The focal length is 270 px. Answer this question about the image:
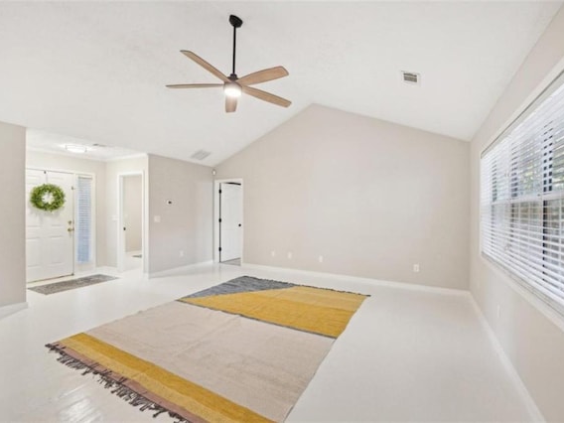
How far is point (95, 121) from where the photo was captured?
153 inches

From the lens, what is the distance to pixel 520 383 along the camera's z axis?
1.97 meters

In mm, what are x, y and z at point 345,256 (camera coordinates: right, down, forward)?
(1208, 866, 5152)

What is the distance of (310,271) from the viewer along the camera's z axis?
5500mm

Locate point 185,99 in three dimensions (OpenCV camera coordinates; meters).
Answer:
(-1.45, -1.67, 4.02)

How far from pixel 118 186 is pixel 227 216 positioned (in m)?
2.54

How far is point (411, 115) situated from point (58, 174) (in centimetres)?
654

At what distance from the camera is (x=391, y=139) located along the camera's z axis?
472cm

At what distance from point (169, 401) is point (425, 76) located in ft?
11.5

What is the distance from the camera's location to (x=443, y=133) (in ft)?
14.0

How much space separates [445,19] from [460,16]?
3.5 inches

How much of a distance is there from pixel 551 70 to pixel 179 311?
13.5ft

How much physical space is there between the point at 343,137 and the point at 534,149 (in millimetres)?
3471

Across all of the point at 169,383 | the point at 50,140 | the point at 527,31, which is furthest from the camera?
the point at 50,140

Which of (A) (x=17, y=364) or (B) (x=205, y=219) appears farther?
(B) (x=205, y=219)

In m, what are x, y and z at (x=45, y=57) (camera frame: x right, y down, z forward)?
(-2.37, -1.55, 2.69)

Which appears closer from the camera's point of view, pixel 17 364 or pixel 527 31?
pixel 527 31

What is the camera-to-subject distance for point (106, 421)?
1.70 m

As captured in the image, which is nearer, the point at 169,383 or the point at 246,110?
the point at 169,383

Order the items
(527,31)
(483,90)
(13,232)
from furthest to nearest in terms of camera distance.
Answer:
(13,232) > (483,90) > (527,31)

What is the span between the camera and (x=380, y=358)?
2.47m

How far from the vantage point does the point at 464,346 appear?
2681 millimetres

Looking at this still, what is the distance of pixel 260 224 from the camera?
6.08 meters
